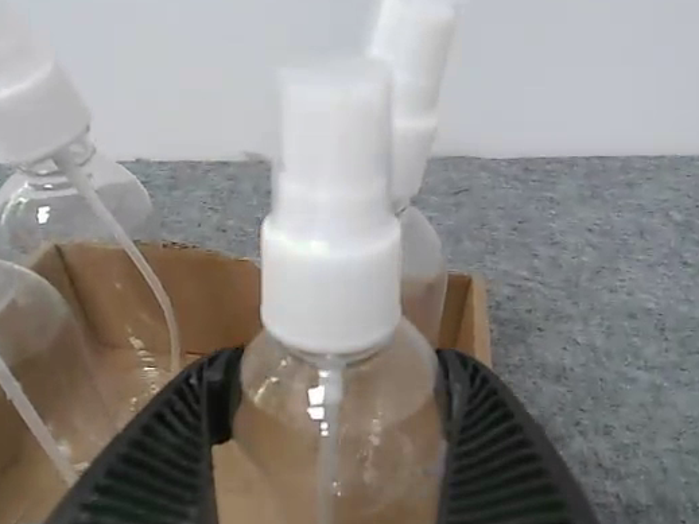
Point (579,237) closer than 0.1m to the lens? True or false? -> false
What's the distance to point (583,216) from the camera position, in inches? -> ~11.8in
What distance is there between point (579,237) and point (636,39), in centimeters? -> ~11.2cm
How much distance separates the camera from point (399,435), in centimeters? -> ~11.9cm
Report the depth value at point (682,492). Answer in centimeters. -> ~18.9cm
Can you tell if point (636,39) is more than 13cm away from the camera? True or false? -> true
